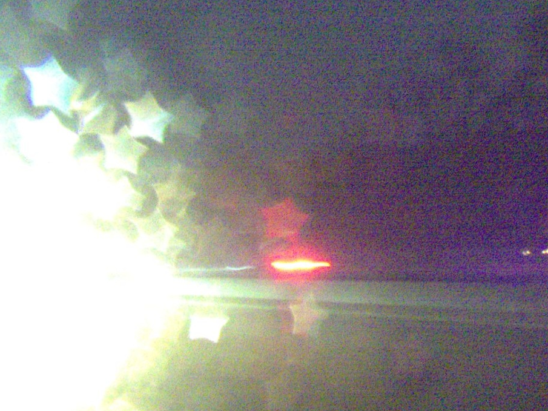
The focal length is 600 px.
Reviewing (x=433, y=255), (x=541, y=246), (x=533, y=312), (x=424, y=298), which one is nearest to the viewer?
(x=533, y=312)

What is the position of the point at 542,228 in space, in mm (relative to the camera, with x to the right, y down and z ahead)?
(18226, 1461, 39457)

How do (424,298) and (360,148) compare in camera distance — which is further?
(360,148)

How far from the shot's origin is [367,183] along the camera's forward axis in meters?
56.7

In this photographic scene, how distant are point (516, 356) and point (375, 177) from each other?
159 ft

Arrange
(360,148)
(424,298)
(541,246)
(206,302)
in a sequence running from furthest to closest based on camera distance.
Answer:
(360,148), (541,246), (206,302), (424,298)

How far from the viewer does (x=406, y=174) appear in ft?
171

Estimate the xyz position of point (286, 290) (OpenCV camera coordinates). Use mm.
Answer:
(396, 2520, 18319)

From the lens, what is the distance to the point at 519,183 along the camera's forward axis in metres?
41.4

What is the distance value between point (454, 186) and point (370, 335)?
35240 mm

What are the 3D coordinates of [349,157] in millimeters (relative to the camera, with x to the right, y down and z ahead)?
(7138, -4353, 56768)

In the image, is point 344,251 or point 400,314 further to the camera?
point 344,251

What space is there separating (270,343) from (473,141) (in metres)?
49.5

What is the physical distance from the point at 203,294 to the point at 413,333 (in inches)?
427

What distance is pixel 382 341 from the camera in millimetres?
10865

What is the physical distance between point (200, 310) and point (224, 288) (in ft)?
4.44

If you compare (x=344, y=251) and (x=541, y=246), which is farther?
(x=344, y=251)

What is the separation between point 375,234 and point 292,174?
76.7 ft

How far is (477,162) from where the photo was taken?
44198 millimetres

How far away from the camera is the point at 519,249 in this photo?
121ft

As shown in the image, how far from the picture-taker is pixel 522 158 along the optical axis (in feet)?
137

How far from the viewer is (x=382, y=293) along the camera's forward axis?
15.6 m

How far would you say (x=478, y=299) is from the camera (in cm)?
1356
